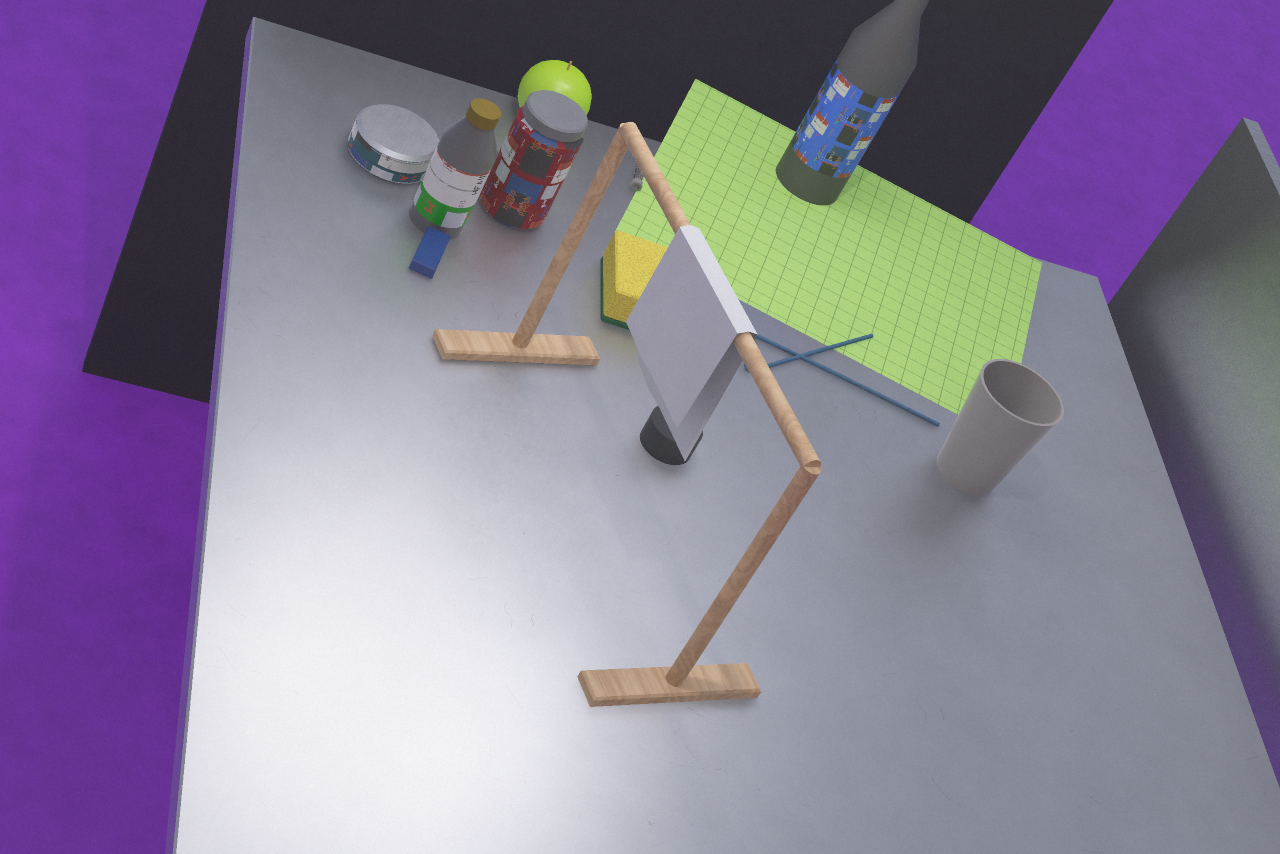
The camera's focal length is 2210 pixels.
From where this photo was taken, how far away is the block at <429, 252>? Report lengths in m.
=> 2.05 metres
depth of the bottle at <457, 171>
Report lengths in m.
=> 2.04 metres
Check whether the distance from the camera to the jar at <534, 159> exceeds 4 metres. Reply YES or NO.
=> NO
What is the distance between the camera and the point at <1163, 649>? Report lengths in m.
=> 2.09 metres
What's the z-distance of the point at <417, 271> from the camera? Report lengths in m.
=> 2.04 metres
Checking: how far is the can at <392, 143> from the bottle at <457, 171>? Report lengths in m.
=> 0.10 metres
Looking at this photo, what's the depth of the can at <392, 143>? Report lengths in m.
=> 2.11 metres
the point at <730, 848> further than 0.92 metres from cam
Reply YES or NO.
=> YES
